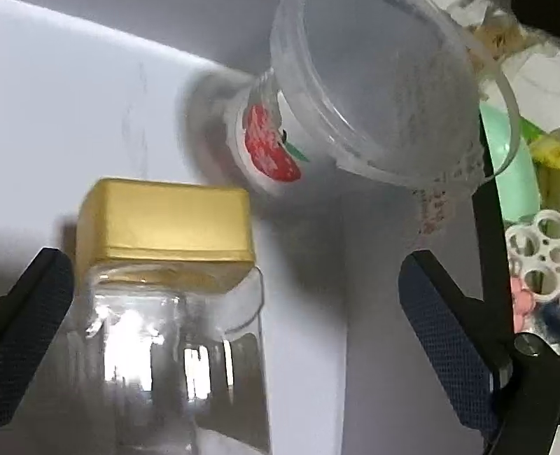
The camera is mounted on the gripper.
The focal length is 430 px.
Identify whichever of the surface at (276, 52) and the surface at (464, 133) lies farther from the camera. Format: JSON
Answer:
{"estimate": "surface at (464, 133)"}
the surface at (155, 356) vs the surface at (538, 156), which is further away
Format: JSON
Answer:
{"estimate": "surface at (538, 156)"}
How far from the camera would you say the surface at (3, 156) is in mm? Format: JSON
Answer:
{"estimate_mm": 183}
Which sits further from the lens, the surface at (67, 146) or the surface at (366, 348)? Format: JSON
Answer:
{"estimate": "surface at (366, 348)"}
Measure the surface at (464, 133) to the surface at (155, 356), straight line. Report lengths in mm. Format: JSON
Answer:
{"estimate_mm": 176}
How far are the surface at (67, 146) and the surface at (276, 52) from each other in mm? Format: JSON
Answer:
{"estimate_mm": 122}
